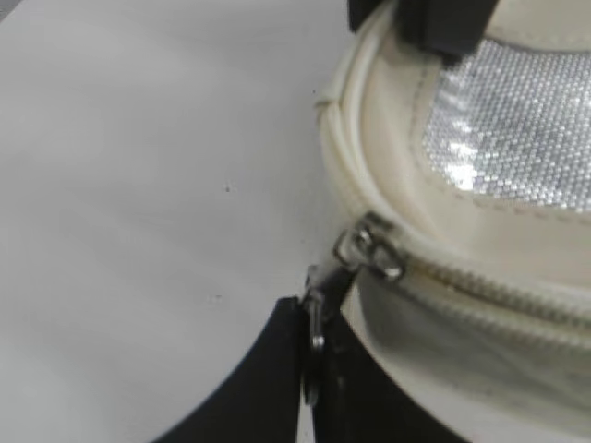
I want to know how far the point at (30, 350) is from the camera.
Roughly 17.0 centimeters.

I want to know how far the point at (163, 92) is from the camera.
Roughly 22.2 centimeters.

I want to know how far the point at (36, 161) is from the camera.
Roughly 20.5 centimeters.

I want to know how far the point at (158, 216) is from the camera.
Roughly 19.4 centimeters.

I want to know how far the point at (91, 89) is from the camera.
Roughly 22.4 centimeters.

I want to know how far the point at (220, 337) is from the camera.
Roughly 17.4 centimeters.

